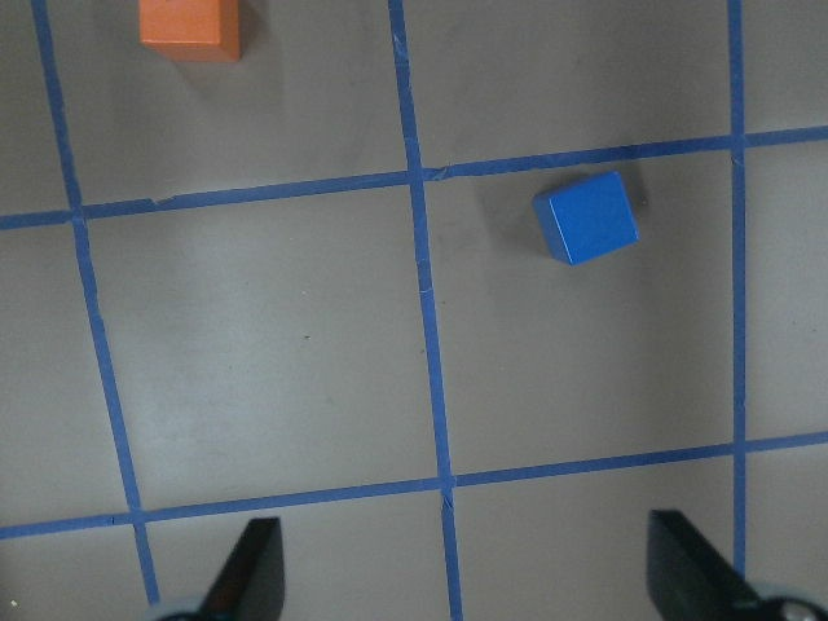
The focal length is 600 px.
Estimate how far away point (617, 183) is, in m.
0.393
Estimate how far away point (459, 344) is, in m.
0.460
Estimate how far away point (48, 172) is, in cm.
42.7
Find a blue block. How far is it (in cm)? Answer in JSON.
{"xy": [588, 220], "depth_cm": 39.6}
